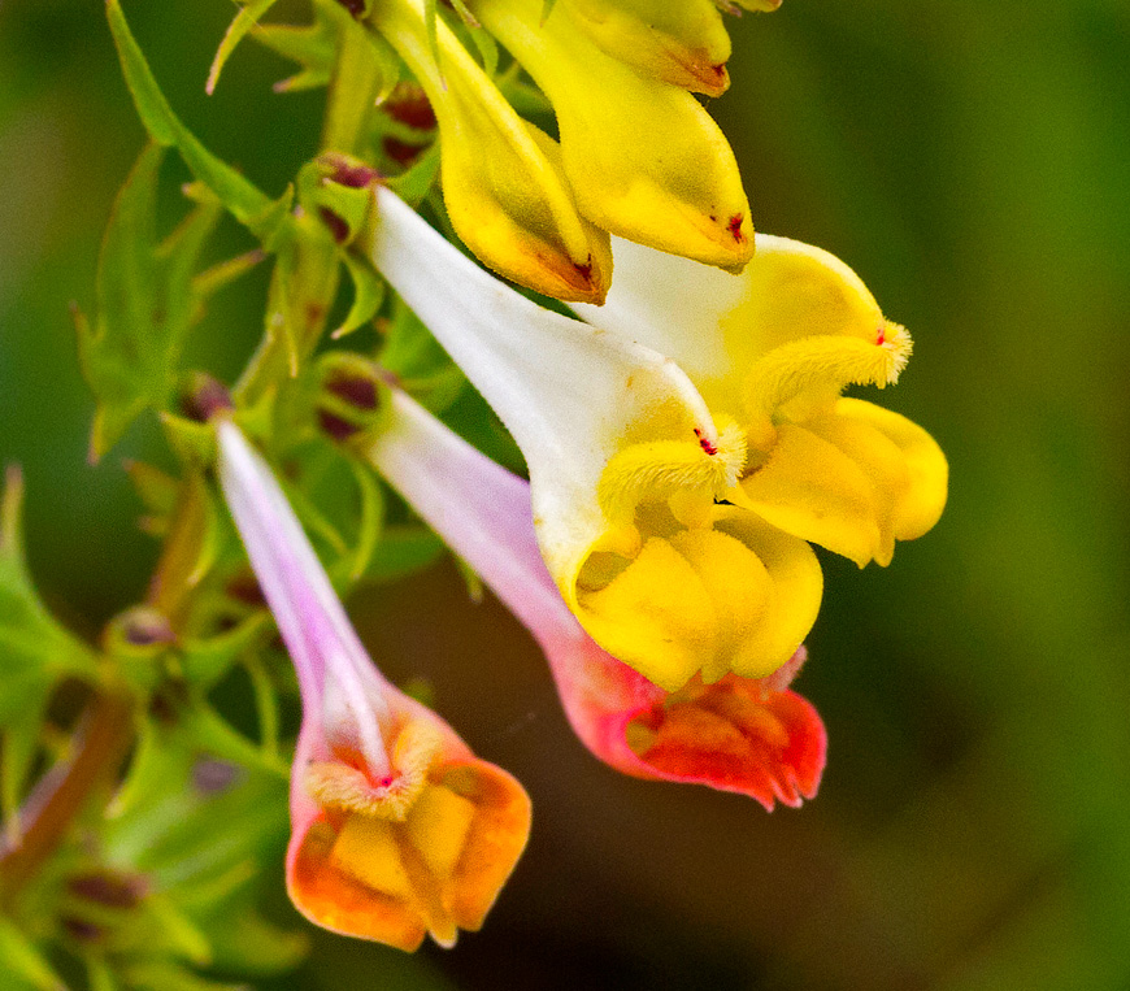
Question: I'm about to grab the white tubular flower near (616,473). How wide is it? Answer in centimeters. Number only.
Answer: 0.5

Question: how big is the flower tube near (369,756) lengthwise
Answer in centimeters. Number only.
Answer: 1.4

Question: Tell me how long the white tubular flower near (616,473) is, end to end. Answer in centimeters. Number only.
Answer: 1.4

